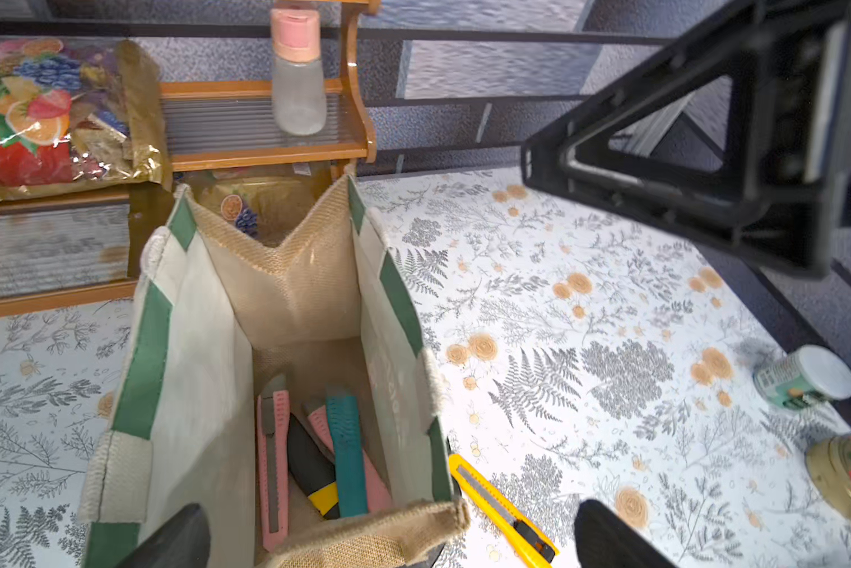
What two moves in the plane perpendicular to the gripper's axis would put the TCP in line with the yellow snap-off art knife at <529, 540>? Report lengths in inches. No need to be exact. 6 to the right and 12 down
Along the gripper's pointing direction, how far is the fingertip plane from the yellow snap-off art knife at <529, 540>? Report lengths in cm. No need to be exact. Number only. 18
